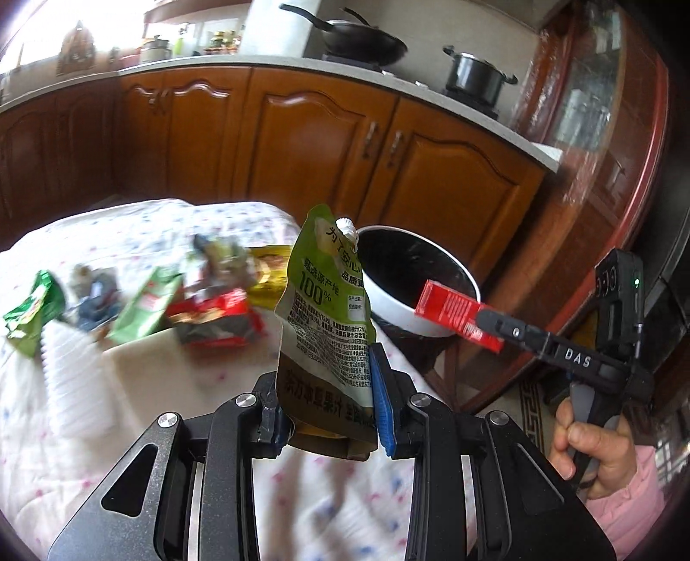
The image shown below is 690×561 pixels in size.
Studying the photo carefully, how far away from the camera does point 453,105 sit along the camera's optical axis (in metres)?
0.494

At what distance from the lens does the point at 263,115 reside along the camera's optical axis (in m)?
0.682

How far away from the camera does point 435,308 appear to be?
0.699 ft

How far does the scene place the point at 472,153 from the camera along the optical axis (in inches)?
22.46

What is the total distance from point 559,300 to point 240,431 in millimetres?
812

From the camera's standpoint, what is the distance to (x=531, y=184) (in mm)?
544

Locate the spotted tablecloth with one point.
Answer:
[107,453]

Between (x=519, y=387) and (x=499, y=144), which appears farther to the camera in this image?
(x=519, y=387)

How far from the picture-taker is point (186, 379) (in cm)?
15.6

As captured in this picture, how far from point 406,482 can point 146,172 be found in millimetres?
1377

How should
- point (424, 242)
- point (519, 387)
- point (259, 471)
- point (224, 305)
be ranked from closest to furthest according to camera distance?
1. point (259, 471)
2. point (224, 305)
3. point (424, 242)
4. point (519, 387)

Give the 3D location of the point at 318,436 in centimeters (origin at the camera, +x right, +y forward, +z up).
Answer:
(-0.5, 8.3, -5.3)

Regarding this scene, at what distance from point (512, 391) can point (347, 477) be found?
3.441ft

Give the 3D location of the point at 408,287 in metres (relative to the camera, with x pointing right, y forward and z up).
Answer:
(0.136, 0.460, -0.006)

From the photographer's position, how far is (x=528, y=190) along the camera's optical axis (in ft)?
1.827

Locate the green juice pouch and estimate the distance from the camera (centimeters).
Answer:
(327, 319), 10.6 centimeters

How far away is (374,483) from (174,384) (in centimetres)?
15.9

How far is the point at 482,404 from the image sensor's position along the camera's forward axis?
54.4 centimetres

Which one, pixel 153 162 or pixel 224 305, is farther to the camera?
pixel 153 162
